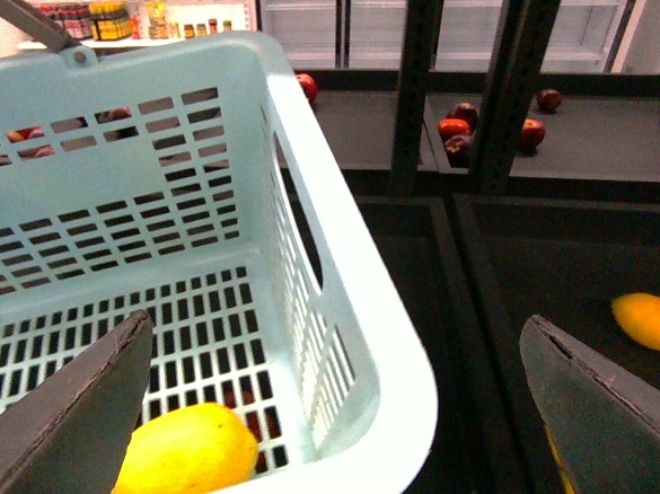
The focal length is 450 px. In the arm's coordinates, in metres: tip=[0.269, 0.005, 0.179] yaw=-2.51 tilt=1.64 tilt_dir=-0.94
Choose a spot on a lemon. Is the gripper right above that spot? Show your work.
Lemon: pixel (198, 449)
Where the gripper would land: (333, 480)
Offset right in the image ~ -0.068 m
Offset up in the image ~ 0.085 m
Image right, in the arm's axes = (cos(yaw), sin(yaw)) = (cos(-2.51), sin(-2.51)) = (-0.807, -0.590)
Image up, in the arm's axes = (-sin(yaw), cos(yaw)) = (0.590, -0.807)
Move = offset right * image right + offset up * image up = -0.068 * (-0.807, -0.590) + 0.085 * (0.590, -0.807) = (0.105, -0.028) m
New position = tip + move = (0.269, 0.005) + (0.105, -0.028) = (0.374, -0.023) m
Length of the move = sqrt(0.105**2 + (-0.028)**2) = 0.109 m
Lined up (within 0.02 m)? 0.109 >= 0.02, so no
